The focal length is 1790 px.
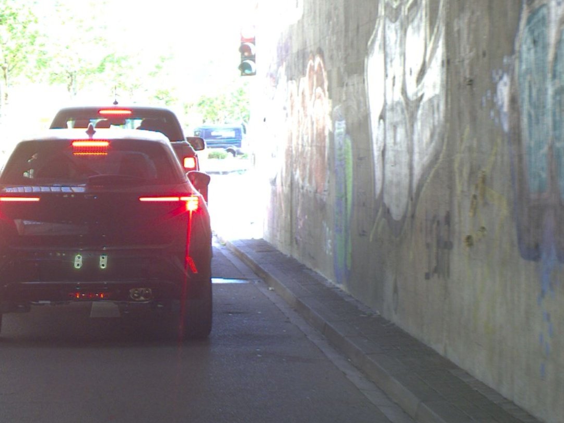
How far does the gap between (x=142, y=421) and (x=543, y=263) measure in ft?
7.60

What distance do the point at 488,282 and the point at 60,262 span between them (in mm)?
3572

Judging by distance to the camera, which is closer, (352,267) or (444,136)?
(444,136)

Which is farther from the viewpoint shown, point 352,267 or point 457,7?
point 352,267

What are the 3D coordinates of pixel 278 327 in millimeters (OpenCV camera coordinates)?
(-29, 914, 14206)

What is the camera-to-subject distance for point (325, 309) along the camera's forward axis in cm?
1471

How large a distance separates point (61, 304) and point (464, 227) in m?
3.34

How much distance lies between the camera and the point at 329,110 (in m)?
18.2

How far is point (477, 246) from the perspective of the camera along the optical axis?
34.9 feet

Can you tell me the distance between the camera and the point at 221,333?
42.6ft

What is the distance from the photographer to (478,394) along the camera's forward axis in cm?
993

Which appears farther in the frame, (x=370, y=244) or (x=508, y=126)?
(x=370, y=244)

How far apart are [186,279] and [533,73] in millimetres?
4080

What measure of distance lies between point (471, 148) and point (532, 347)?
1.92m

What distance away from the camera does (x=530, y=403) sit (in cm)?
930

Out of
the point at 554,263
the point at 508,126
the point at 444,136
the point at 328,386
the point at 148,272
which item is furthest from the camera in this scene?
the point at 148,272

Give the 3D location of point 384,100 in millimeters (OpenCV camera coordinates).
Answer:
(820, -889, 14403)

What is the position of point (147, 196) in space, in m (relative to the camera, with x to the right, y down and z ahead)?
(-0.96, -0.10, 12.69)

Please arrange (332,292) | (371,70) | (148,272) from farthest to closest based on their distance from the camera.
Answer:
(332,292) > (371,70) > (148,272)

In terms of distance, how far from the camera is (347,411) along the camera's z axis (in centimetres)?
1005

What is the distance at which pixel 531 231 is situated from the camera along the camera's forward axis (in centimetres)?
926

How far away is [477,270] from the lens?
10.6 metres

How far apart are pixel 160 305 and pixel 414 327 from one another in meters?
1.88
